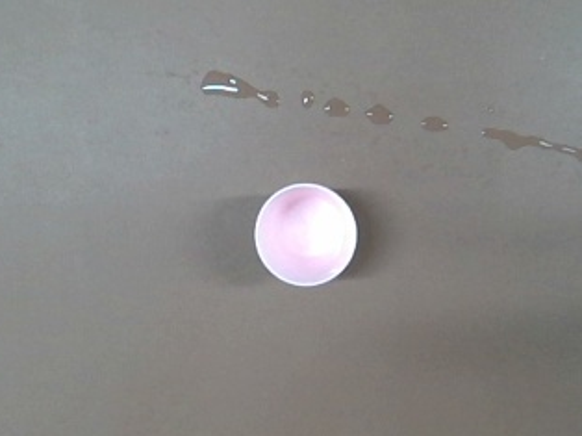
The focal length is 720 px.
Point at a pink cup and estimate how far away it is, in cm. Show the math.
Location: (304, 230)
Opposite edges: (254, 235), (356, 235)
Span in pixels = 356 - 254 = 102 px
Real span ≈ 8.2 cm
Depth = focal length · real span / span in pixels = 720 · 8.2 / 102 = 57.9 cm
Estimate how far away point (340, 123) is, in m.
0.608
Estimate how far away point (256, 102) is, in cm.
60.7
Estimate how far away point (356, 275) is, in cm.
62.8
